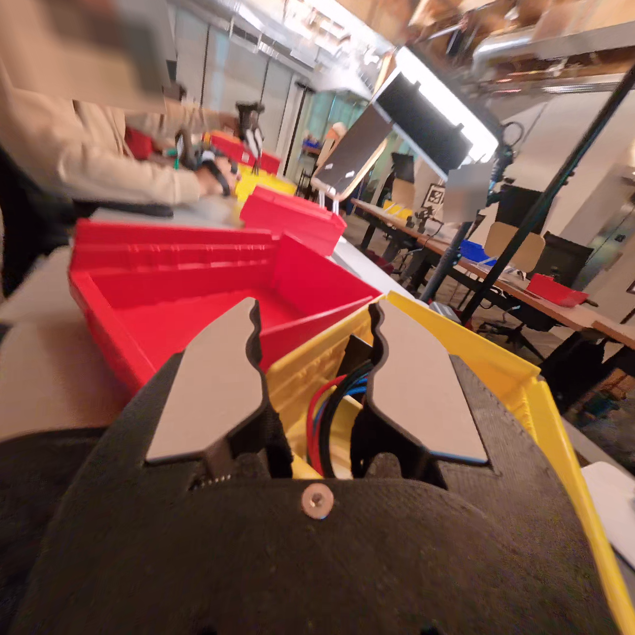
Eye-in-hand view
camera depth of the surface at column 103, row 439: 6.4 cm
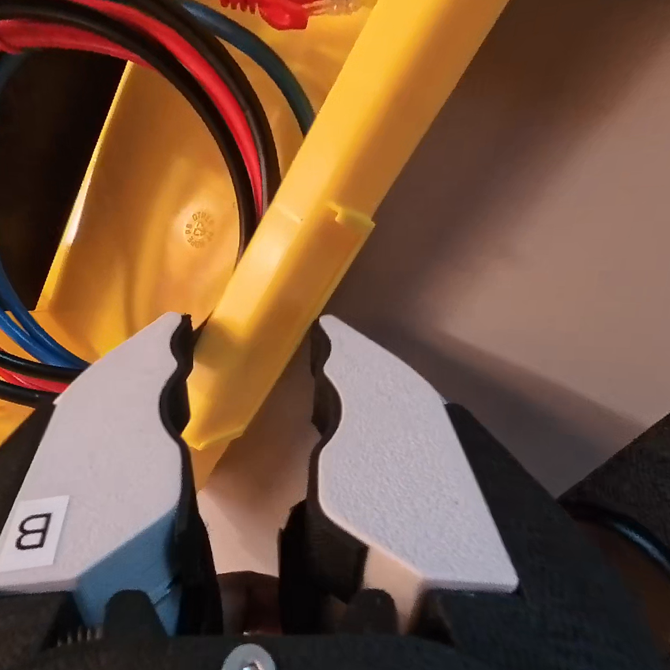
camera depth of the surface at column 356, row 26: 15.2 cm
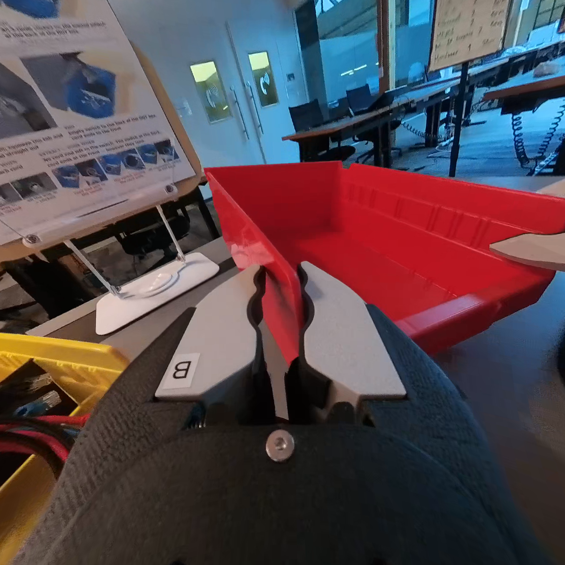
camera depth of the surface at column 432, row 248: 24.7 cm
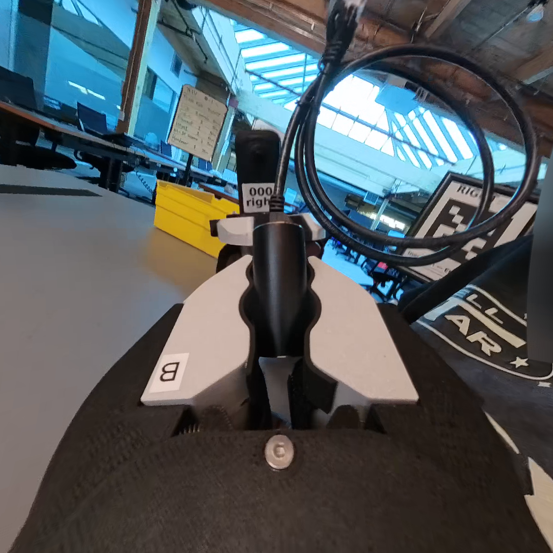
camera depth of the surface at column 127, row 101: 393.4 cm
